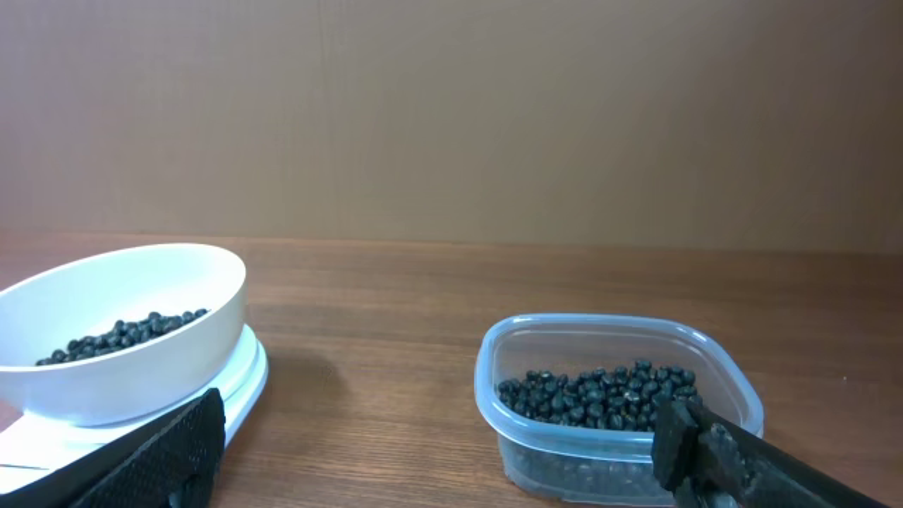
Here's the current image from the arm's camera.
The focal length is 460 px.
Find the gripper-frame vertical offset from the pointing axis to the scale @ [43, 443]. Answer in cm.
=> down 16.5 cm
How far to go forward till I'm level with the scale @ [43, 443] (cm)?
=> 14.4 cm
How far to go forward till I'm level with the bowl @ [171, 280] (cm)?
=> 27.1 cm
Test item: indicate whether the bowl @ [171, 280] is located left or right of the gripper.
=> left
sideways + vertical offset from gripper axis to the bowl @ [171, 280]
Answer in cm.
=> left 23.8 cm, down 11.2 cm
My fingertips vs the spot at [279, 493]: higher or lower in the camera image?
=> higher
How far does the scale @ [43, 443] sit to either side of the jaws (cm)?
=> left 26.4 cm
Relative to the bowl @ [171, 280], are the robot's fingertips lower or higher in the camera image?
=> lower
